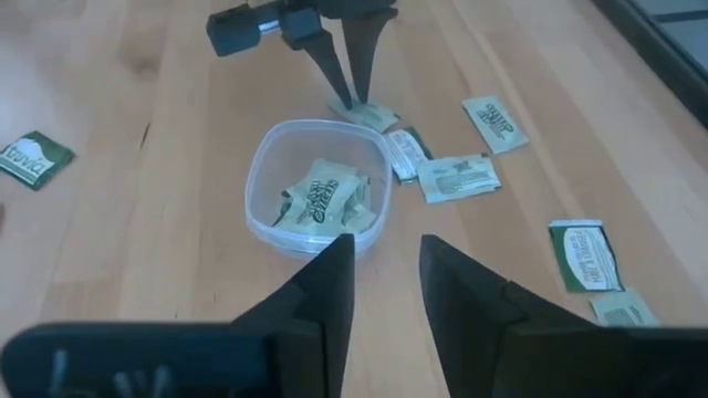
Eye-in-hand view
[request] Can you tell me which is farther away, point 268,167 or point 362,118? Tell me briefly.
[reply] Point 362,118 is the farther one.
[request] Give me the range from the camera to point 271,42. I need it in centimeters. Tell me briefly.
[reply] Roughly 36.4 cm.
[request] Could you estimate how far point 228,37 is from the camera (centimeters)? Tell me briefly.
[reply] Its depth is about 23.1 cm.
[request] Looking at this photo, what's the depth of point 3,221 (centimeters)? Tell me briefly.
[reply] Estimated at 25.5 cm.
